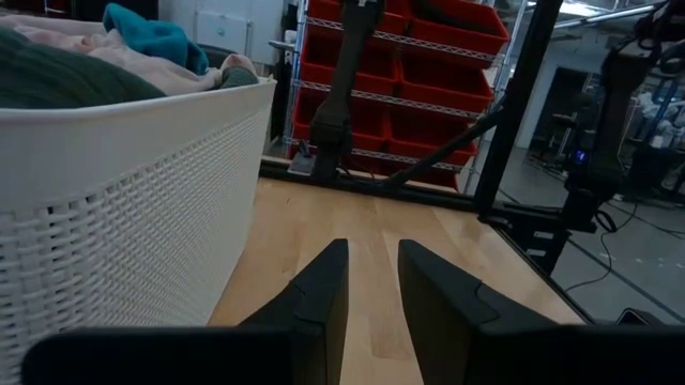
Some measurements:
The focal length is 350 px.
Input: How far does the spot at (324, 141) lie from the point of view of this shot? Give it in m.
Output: 0.746 m
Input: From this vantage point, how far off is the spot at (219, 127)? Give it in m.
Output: 0.196 m
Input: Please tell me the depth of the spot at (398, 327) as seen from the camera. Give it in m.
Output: 0.363 m
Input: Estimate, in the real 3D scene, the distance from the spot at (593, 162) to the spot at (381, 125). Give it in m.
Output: 1.636 m
